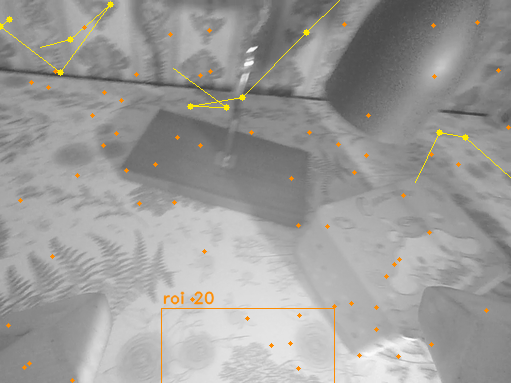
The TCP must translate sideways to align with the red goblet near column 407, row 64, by 3.4 inches to the right.
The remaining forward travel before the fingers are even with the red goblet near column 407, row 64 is 5.1 inches.
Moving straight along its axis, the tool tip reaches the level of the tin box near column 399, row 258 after 5.9 inches.
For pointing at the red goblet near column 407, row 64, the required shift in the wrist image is up.
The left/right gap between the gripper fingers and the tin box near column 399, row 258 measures 4.8 inches to the right.
